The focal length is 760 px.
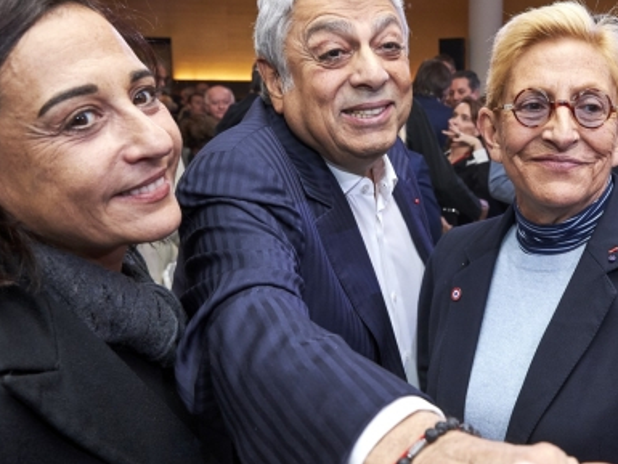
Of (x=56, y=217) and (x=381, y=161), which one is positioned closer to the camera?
(x=56, y=217)

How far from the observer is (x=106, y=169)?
3.54 feet

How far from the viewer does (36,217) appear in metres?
1.10

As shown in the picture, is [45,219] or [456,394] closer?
[45,219]

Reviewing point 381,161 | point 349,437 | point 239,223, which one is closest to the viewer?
point 349,437

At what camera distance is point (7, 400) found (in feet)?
3.17

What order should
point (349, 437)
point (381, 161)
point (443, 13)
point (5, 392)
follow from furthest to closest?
point (443, 13) → point (381, 161) → point (5, 392) → point (349, 437)

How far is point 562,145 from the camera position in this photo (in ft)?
4.77

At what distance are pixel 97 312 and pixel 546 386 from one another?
79 centimetres

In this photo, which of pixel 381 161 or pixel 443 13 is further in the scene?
pixel 443 13

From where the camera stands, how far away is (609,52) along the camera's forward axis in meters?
1.49

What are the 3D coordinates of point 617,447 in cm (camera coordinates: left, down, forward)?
(-55, 38, 130)

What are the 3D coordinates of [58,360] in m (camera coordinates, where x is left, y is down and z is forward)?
(0.33, 0.17, 1.02)

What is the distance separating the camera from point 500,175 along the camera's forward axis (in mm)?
3075

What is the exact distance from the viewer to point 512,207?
1654mm

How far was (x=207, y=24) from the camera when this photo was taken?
41.2ft

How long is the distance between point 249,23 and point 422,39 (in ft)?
9.89

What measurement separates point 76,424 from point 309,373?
0.34m

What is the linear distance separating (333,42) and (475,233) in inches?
21.2

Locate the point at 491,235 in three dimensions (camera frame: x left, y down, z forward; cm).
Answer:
(-41, 1, 167)

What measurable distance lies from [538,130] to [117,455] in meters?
0.99

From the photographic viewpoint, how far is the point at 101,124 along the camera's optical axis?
3.58 feet

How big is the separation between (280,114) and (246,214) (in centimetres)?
52
